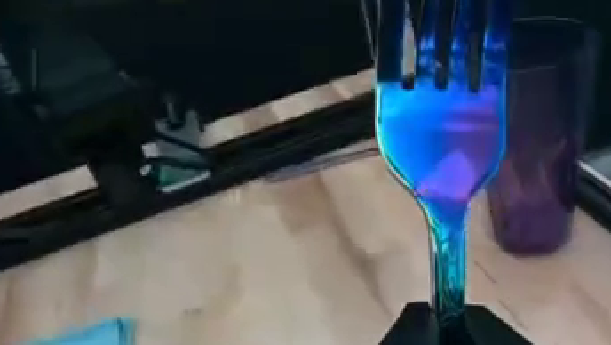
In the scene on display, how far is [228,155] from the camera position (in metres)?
0.671

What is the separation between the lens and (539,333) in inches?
13.99

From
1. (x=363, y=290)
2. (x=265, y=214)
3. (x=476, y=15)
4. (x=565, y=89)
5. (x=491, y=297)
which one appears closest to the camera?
(x=476, y=15)

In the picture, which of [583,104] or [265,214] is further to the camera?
[265,214]

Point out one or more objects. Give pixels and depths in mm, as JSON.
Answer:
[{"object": "blue fork", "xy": [437, 116], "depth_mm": 100}]

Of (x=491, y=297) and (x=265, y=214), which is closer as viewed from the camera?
(x=491, y=297)

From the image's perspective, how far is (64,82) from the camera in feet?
1.770

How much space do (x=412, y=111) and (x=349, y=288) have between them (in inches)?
14.07

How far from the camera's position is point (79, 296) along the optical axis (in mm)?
537

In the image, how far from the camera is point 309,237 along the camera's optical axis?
0.518 meters

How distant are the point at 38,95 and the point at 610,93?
1699mm

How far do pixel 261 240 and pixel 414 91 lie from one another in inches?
17.40

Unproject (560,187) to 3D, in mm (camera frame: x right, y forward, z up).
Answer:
(180, 386, -10)

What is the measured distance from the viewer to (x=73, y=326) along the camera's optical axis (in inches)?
19.72

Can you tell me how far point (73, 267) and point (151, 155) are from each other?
0.144m

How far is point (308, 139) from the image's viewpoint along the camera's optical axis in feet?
2.152

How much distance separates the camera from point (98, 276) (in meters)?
0.554

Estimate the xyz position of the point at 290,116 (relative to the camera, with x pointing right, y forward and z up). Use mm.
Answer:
(-16, 747, 69)
